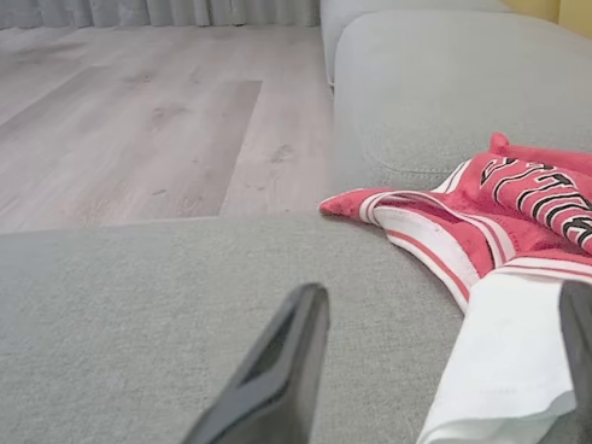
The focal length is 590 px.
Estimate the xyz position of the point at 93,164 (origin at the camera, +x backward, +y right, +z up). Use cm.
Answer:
(-160.8, -48.1, 13.7)

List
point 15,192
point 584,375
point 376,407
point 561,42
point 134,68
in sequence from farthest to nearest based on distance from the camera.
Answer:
1. point 134,68
2. point 15,192
3. point 561,42
4. point 376,407
5. point 584,375

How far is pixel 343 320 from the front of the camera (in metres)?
0.290

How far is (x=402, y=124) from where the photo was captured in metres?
0.677

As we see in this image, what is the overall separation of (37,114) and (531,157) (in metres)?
1.884

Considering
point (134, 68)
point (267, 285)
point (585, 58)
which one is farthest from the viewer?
point (134, 68)

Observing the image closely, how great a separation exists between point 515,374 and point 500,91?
594mm

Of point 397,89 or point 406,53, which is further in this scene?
point 406,53

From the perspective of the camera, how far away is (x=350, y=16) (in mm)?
1675

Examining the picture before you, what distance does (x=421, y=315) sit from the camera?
11.21 inches

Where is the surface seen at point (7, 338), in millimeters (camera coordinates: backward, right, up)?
(-317, -135, -57)

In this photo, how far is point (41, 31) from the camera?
340.2 cm

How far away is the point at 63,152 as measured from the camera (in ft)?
5.579

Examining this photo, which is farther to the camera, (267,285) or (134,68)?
(134,68)

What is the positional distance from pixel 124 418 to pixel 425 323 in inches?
5.24

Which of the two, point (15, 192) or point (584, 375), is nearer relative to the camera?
point (584, 375)

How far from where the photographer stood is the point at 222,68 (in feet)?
8.350

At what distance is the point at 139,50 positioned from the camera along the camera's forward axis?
293.3cm

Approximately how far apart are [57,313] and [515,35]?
1.028 metres

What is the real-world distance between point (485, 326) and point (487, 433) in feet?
0.157

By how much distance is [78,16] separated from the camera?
353.3cm

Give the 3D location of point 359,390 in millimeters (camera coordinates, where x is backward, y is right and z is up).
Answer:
(-243, 26, -70)

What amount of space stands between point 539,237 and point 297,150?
133.4 centimetres
